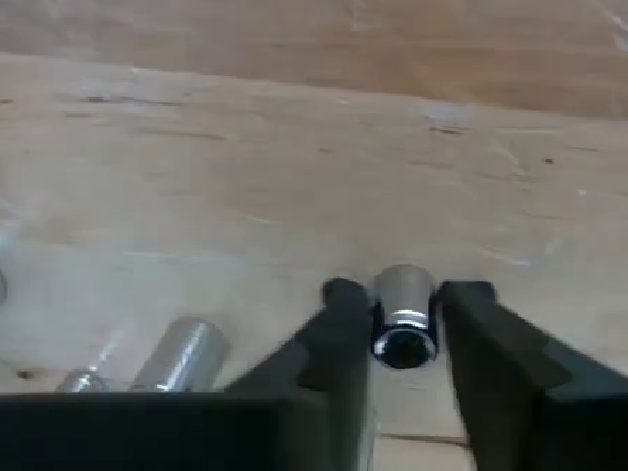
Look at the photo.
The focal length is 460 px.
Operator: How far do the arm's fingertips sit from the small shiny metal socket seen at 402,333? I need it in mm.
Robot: 17 mm
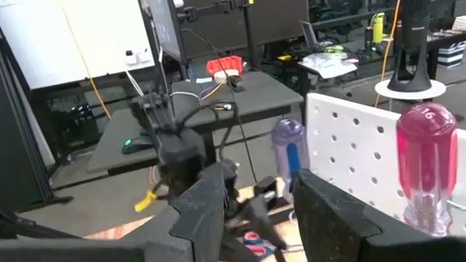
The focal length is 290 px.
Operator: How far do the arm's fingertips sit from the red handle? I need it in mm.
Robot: 79 mm
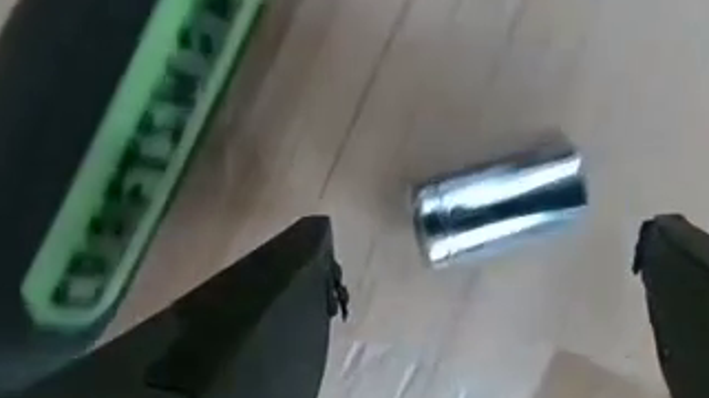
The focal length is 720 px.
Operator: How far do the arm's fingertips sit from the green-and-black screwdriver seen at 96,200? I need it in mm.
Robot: 56 mm
